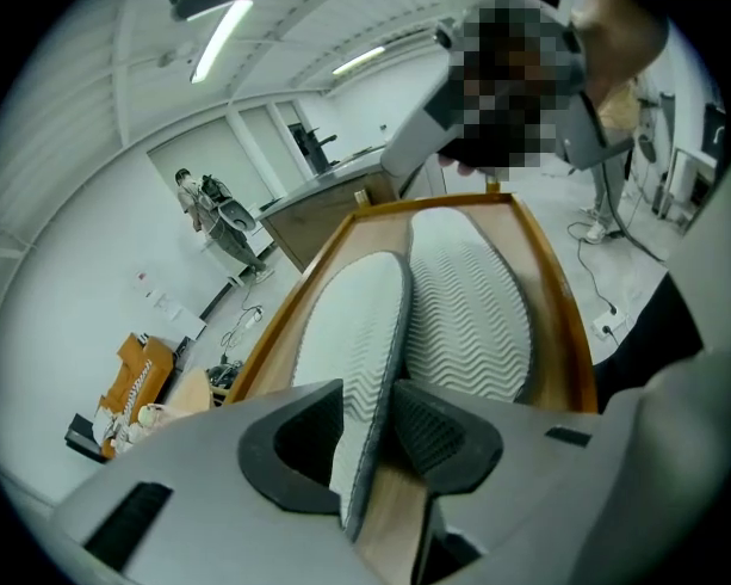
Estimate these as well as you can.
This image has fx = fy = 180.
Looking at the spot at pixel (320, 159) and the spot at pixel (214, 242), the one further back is the spot at pixel (214, 242).
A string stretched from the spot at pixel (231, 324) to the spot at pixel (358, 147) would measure 4.86 metres.
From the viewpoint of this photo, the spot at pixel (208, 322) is 1.98 metres away.
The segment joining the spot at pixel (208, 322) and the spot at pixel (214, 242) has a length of 1.07 metres.
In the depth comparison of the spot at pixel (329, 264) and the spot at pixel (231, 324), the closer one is the spot at pixel (329, 264).
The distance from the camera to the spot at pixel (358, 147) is 3.95 metres.
